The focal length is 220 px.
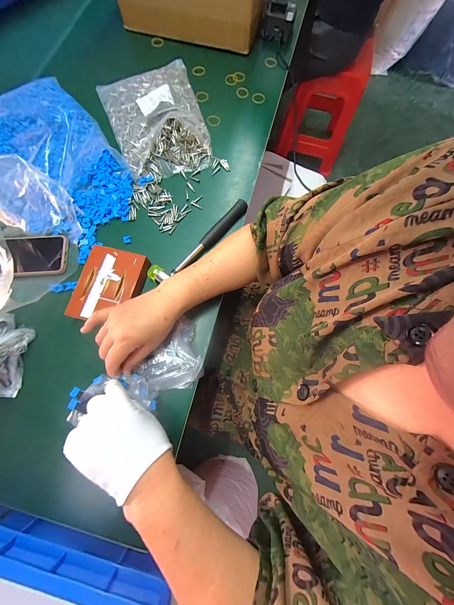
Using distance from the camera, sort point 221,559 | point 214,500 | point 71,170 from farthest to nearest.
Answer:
point 214,500 → point 71,170 → point 221,559

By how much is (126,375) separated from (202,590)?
249mm

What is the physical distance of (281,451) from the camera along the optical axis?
0.808 ft

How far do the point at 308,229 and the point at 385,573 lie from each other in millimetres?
304

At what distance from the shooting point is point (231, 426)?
1.704 ft

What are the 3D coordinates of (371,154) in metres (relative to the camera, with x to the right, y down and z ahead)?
(0.999, -1.024, 1.503)

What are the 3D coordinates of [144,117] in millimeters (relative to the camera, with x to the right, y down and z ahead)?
(-179, -401, 474)

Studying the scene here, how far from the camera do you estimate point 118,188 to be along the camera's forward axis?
0.46m

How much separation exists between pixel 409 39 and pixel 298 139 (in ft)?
4.57

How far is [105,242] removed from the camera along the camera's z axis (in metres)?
0.44

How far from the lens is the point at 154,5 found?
531 mm

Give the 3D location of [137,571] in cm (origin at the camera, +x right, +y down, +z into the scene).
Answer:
(-12.5, 37.4, 30.4)

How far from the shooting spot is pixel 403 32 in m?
1.55

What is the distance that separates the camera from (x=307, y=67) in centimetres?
96.0

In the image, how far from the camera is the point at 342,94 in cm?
103.8

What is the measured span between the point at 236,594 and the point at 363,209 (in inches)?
15.22

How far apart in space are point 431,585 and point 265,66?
90.8 cm

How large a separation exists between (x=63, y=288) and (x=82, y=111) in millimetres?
412

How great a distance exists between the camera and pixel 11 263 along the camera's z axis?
1.194 feet

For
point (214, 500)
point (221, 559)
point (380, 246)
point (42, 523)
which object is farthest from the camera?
point (214, 500)

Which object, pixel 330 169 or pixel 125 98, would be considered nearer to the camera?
pixel 125 98

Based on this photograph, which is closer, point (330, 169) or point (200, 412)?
point (200, 412)
